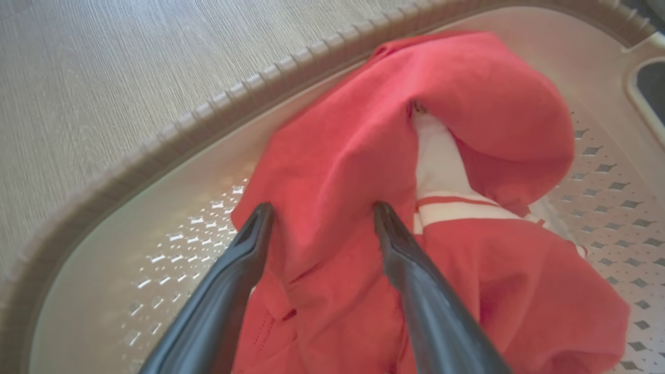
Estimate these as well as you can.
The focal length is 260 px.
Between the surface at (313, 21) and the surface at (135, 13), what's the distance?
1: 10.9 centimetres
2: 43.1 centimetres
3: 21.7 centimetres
3
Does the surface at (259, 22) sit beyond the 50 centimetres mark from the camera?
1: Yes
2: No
2
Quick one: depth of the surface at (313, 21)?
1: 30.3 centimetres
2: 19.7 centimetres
1
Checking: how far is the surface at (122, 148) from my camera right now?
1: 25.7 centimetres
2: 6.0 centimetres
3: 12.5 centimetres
1
